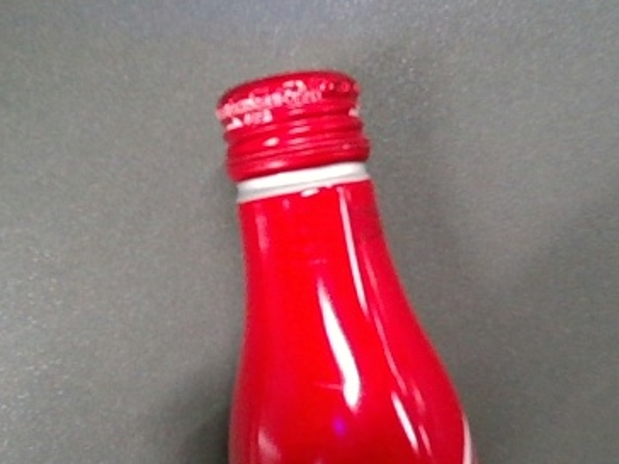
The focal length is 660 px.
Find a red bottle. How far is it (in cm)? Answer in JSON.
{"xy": [354, 463], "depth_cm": 11.1}
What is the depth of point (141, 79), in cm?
15.1
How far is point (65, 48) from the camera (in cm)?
15.0
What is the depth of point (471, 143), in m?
0.155
